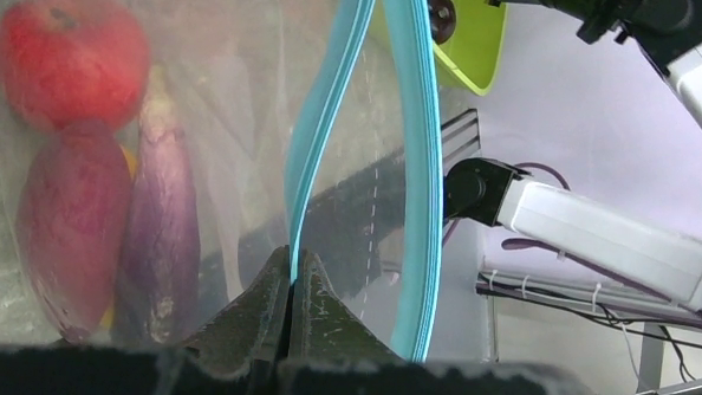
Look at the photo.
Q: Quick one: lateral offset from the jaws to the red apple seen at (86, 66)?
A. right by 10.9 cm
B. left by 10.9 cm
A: B.
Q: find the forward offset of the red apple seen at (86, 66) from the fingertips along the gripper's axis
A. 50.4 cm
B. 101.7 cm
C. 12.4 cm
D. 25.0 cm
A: C.
